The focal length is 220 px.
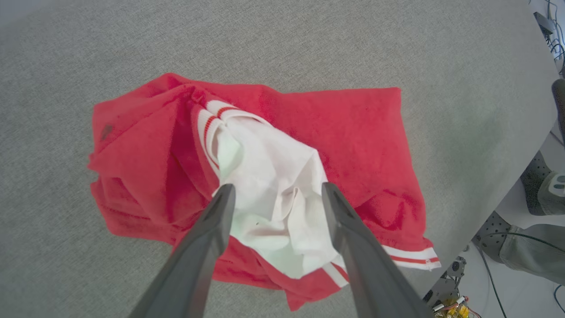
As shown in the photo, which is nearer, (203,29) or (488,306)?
(203,29)

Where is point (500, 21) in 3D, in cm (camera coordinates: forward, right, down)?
(29.4, 32.5, -20.5)

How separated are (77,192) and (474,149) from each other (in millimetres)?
420

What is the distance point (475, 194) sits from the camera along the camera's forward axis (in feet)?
0.901

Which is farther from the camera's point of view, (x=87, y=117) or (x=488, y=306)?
(x=488, y=306)

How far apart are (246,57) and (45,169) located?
0.609 feet

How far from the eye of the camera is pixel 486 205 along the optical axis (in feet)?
0.934

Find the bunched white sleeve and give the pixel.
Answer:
(265, 154)

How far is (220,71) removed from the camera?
18.9 centimetres

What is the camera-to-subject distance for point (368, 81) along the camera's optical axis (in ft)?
0.730

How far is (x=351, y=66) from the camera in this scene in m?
0.219

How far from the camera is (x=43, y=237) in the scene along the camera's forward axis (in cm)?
15.4

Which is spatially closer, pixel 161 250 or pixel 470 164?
pixel 161 250

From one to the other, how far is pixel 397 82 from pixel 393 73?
0.010 m

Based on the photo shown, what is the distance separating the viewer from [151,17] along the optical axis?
0.607 ft

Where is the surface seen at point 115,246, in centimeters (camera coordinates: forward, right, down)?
(16.3, -12.9, 6.7)

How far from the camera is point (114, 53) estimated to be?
0.175m

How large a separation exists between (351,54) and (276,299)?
0.248 m
